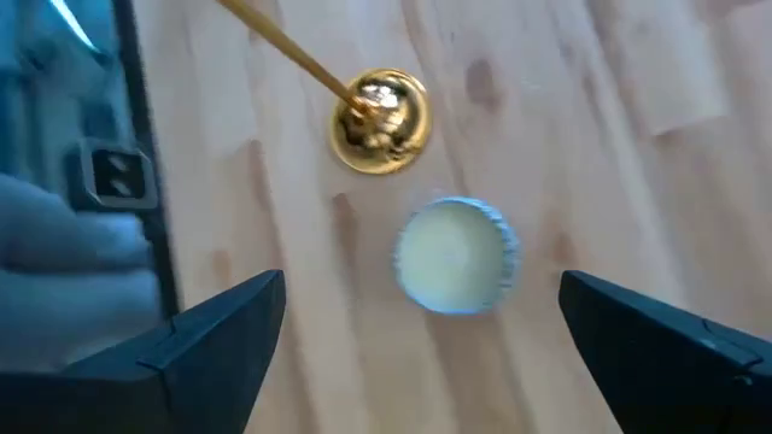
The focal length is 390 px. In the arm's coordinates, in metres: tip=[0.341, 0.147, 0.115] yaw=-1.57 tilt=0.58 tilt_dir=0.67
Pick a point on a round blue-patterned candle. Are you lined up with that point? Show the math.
Round blue-patterned candle: pixel (456, 252)
Spot straight below the gripper: (486, 269)
Gap right in the picture: about -0.015 m
Gap up in the picture: about 0.008 m
Picture right, in the arm's axes = (cos(yaw), sin(yaw)) = (cos(-1.57), sin(-1.57)) = (0.001, -1.000)
Picture up, in the arm's axes = (-sin(yaw), cos(yaw)) = (1.000, 0.001)
Move = gap right * picture right + gap up * picture up = -0.015 * (0.001, -1.000) + 0.008 * (1.000, 0.001) = (0.008, 0.015) m
Goal = tip + move = (0.341, 0.147) + (0.008, 0.015) = (0.349, 0.162) m
Distance to move = sqrt(0.008^2 + 0.015^2) = 0.017 m
Lined up (within 0.02 m)? 0.017 < 0.02, so yes
